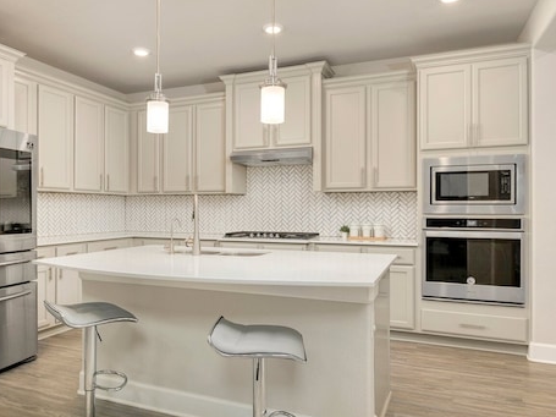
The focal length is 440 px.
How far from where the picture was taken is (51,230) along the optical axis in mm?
4463

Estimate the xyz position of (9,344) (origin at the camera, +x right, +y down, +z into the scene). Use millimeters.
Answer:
(-1985, 1002, 3051)

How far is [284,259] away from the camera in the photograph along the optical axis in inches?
103

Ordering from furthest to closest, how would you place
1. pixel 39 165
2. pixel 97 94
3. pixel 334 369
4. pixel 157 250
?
pixel 97 94
pixel 39 165
pixel 157 250
pixel 334 369

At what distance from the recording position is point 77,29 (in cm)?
362

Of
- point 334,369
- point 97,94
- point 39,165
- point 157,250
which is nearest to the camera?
point 334,369

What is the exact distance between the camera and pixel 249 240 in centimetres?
447

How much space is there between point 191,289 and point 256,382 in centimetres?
76

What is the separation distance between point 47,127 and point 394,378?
3.77 meters

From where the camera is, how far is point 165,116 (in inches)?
98.3

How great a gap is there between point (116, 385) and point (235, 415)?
803mm

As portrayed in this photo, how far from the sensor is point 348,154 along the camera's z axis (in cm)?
442

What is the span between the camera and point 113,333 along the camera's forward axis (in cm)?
265

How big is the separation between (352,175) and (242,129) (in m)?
1.26

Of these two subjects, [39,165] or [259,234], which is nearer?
[39,165]

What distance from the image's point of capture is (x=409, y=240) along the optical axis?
14.4 ft

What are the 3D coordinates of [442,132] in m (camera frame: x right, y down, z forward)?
(1.43, -0.66, 3.96)

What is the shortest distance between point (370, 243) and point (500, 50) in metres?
1.91

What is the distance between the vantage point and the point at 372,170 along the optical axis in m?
4.35

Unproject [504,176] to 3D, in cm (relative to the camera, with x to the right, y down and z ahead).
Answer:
(185, -26, 376)

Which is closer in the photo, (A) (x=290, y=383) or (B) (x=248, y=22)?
(A) (x=290, y=383)

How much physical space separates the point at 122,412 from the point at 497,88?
12.3 feet

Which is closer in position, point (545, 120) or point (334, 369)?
point (334, 369)
